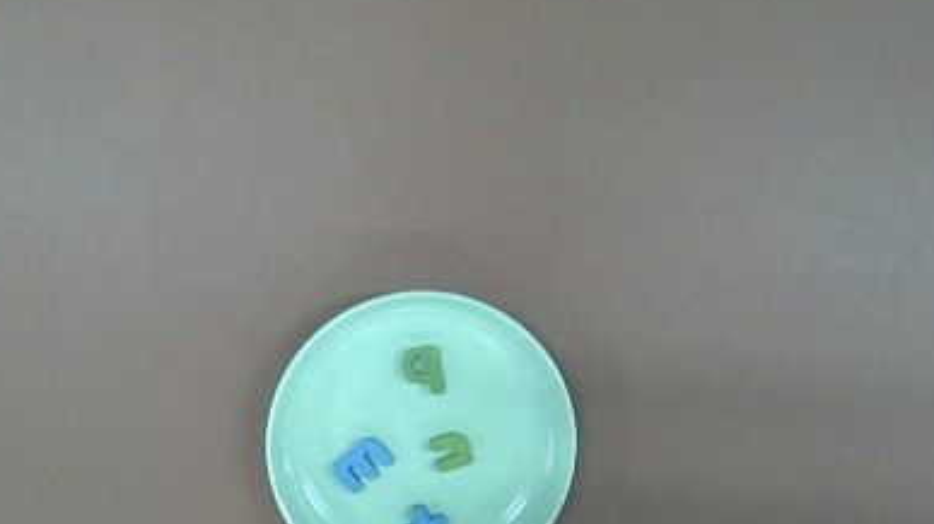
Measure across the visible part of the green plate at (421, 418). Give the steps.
True size ≈ 20.0 cm
Opposite edges: (266, 444), (575, 444)
Apparent size = 575 - 266 = 309 px
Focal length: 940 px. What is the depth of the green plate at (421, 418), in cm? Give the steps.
Depth = focal length * true size / apparent size = 940 * 20.0 / 309 = 60.8 cm
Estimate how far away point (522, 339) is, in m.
0.60
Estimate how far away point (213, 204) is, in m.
0.60
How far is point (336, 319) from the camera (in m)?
0.59
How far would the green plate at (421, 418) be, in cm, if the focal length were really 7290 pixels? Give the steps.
Depth = focal length * true size / apparent size = 7290 * 20.0 / 309 = 471.8 cm
